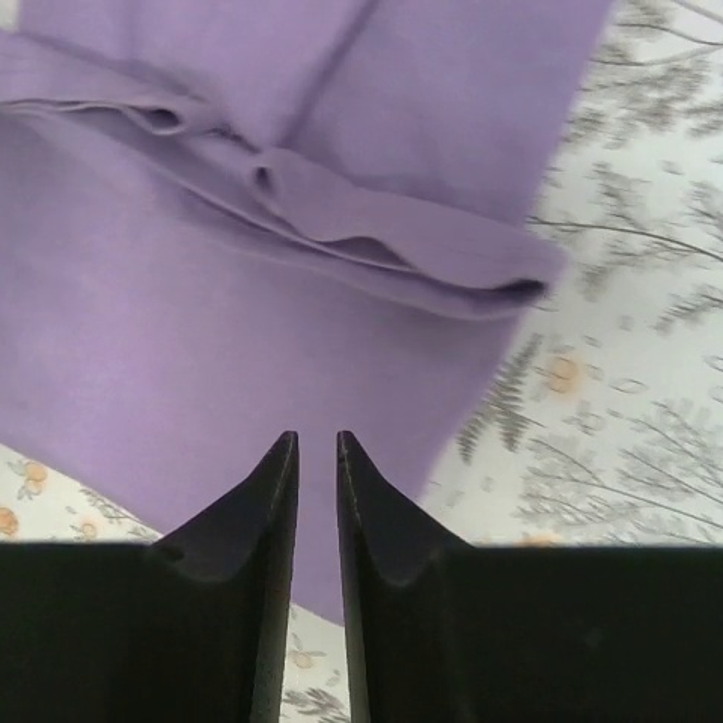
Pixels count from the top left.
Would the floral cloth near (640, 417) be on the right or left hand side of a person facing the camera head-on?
Left.
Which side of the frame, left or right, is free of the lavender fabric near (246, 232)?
Right.
